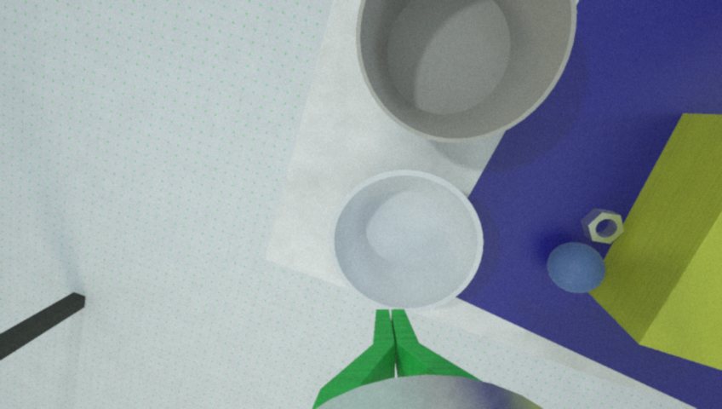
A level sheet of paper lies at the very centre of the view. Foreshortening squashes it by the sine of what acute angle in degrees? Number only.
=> 73
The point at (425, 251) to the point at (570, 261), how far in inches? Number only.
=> 4.7
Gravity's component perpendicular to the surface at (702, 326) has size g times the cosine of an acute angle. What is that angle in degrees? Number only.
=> 0
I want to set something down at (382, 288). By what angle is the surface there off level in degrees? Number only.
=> 64
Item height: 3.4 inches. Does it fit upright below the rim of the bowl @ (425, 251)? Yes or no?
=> No.
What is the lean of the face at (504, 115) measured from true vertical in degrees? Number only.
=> 10
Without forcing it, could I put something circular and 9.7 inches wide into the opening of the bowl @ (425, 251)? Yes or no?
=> No.
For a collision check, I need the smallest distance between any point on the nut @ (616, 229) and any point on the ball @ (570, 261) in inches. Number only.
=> 0.2
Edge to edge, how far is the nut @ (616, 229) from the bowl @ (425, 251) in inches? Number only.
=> 3.9
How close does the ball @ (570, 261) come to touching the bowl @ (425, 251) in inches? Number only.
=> 2.8
